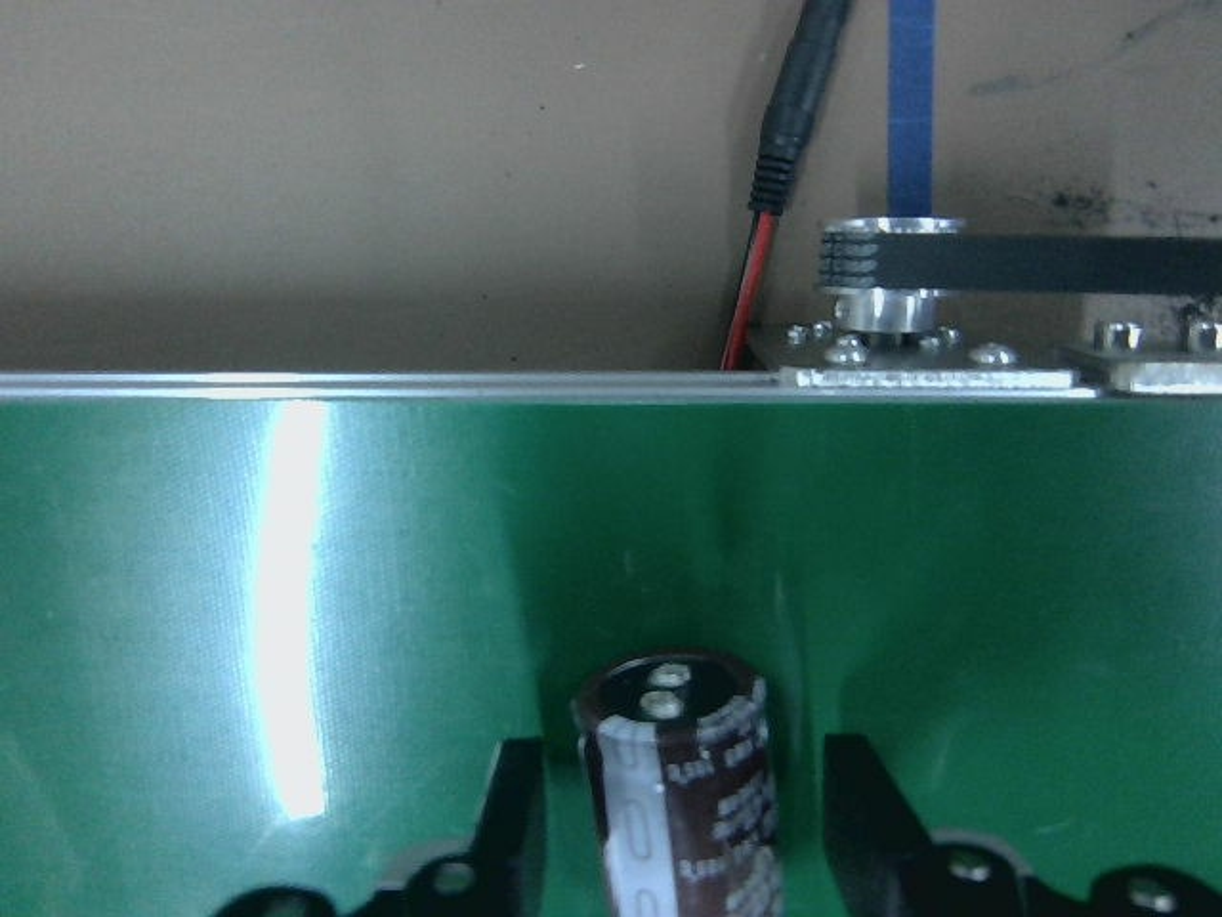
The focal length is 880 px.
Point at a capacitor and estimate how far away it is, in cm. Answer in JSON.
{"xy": [673, 725], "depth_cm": 13.3}
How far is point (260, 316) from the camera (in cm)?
20.8
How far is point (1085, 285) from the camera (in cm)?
15.2
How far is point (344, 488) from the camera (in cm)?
14.8
